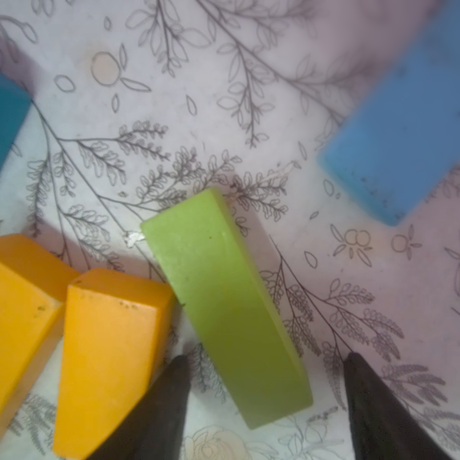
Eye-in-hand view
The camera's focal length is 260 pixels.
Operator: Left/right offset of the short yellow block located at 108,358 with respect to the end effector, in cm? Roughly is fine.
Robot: 5 cm to the left
